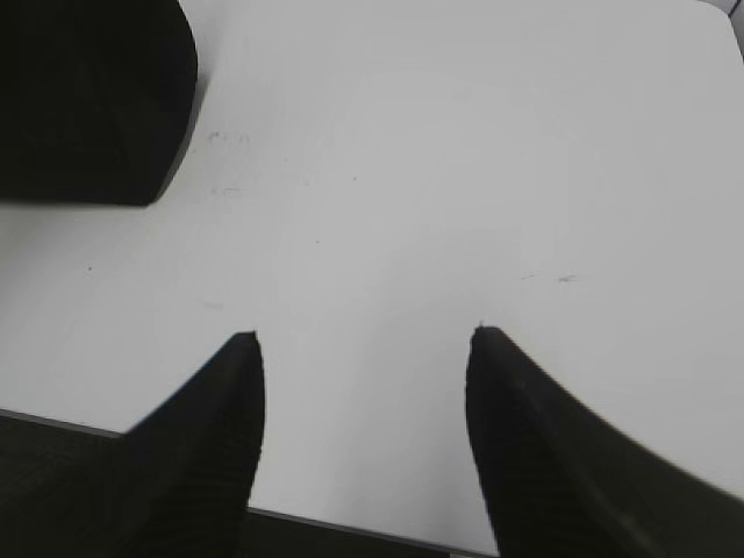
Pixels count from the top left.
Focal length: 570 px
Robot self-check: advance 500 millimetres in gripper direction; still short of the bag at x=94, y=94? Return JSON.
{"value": false}
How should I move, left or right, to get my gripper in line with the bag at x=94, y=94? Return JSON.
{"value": "left"}
